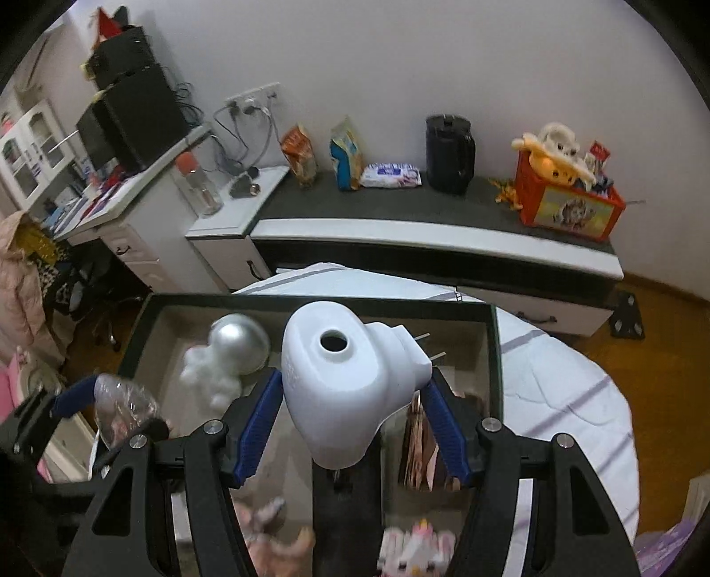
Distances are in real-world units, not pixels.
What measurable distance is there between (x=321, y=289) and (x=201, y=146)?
3.361 feet

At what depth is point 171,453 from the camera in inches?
2.38

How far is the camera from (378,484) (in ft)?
0.46

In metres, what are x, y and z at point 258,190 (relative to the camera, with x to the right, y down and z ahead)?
(-0.322, -0.403, 0.875)

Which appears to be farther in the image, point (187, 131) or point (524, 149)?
point (187, 131)

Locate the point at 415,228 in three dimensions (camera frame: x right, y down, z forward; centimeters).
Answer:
(17.5, -20.1, 69.8)

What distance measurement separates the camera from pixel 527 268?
0.60m

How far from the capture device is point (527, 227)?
0.64 meters

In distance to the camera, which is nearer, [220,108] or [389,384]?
[389,384]

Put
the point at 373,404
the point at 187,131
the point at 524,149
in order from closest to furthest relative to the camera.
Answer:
the point at 373,404, the point at 524,149, the point at 187,131

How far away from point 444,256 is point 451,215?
140mm

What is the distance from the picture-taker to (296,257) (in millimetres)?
846

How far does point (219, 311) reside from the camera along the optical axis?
0.20 meters

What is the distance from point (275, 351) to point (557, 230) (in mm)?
820

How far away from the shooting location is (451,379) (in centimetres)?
17.4

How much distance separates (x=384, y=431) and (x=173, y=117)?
116.2 centimetres

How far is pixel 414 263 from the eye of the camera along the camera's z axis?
0.72 meters
